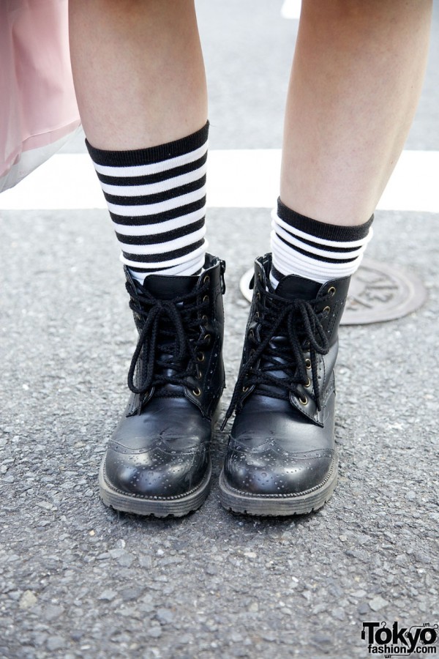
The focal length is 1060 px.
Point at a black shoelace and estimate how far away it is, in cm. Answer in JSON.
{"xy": [282, 348], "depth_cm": 95.5}
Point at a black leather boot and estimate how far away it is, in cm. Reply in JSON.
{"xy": [169, 395], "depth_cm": 95.3}
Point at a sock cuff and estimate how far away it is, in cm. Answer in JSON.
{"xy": [148, 152], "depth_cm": 89.1}
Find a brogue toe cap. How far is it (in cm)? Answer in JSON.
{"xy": [276, 469], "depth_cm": 90.5}
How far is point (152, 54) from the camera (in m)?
0.868
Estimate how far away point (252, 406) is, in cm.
95.4
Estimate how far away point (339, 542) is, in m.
0.897
